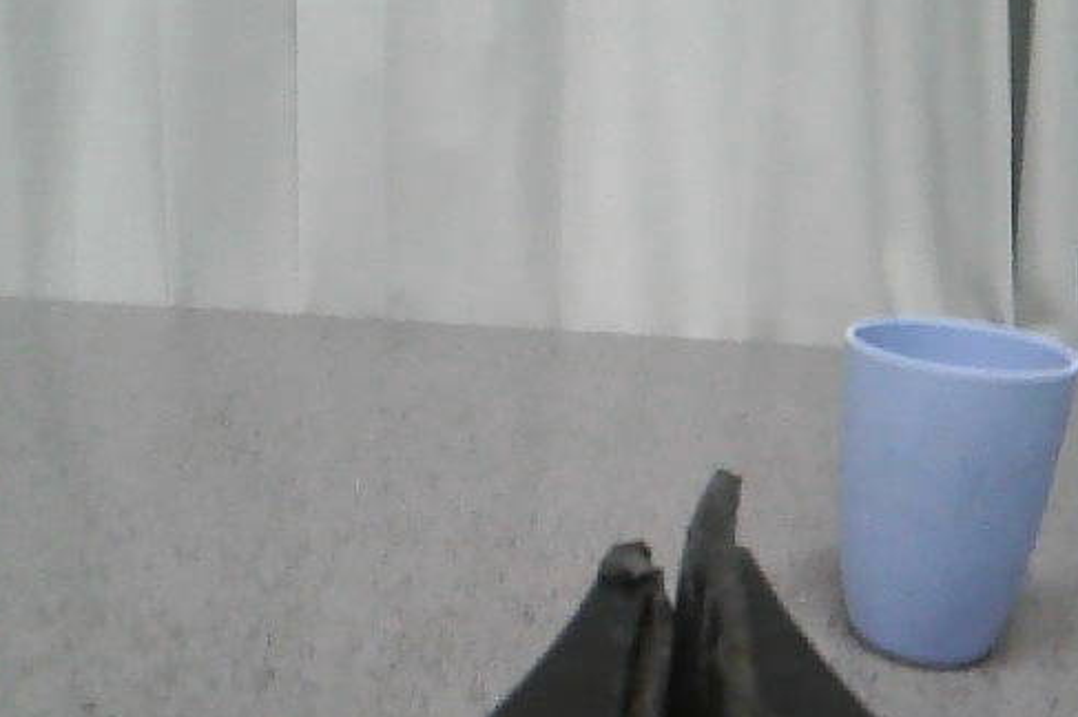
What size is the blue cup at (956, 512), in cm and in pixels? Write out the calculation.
Physical size ~ 12.6 cm
Opposite edges: (950, 665), (965, 321)
Apparent size = sqrt((965 - 950)**2 + (665 - 321)**2) = 344 px
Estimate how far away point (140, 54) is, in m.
0.735
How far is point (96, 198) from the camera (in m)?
0.764
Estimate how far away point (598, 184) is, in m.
0.781
